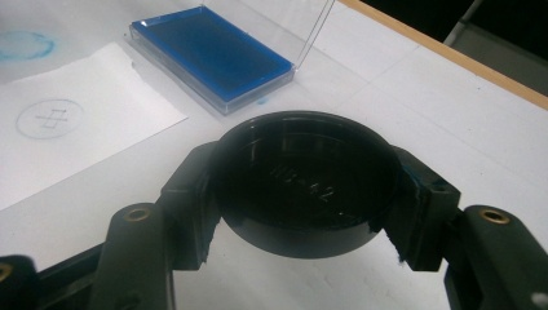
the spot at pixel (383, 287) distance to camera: 0.16 m
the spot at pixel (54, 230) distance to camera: 0.15 m
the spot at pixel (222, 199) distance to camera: 0.08 m
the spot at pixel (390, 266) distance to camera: 0.17 m
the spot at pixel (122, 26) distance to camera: 0.28 m
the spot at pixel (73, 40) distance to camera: 0.25 m
